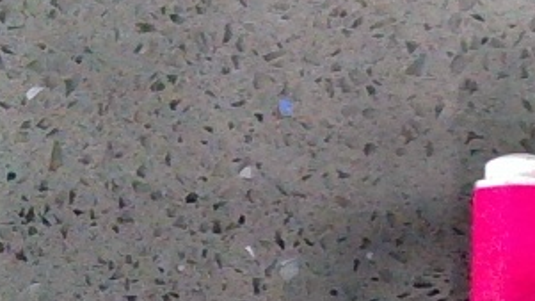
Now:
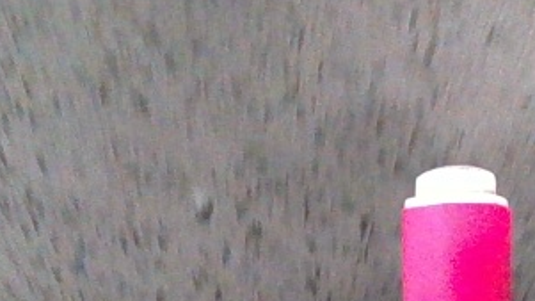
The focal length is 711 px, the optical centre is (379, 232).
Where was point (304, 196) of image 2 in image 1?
[523, 57]
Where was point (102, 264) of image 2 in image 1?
[311, 113]
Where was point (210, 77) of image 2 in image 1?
out of view
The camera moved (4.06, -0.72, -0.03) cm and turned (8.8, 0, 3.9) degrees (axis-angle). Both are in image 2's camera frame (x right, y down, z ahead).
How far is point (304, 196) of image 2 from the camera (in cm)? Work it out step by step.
Match in image 1: (523, 57)
Lens distortion: small
Corrected for the turn = (523, 57) rotated by (-8.8, 0, -3.9) degrees = (511, 160)
Parallax in x = 511 - 304 = 207 px
Pixels from centre = 511 - 379 = 132 px
Depth = (focal length · move right - pixels from centre · move ahead) / parallax = (711 · 4.06 - 132 · (-0.03)) / 207 = (2886.66 - (-3.96)) / 207 = 2890.62 / 207 = 14.0 cm
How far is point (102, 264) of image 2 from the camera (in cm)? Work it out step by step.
Match in image 1: (311, 113)
Lens distortion: small
Corrected for the turn = (311, 113) rotated by (-8.8, 0, -3.9) degrees = (308, 228)
Parallax in x = 308 - 102 = 206 px
Pixels from centre = 308 - 379 = -71 px
Depth = (focal length · move right - pixels from centre · move ahead) / parallax = (711 · 4.06 - (-71) · (-0.03)) / 206 = (2886.66 - 2.13) / 206 = 2884.53 / 206 = 14.0 cm
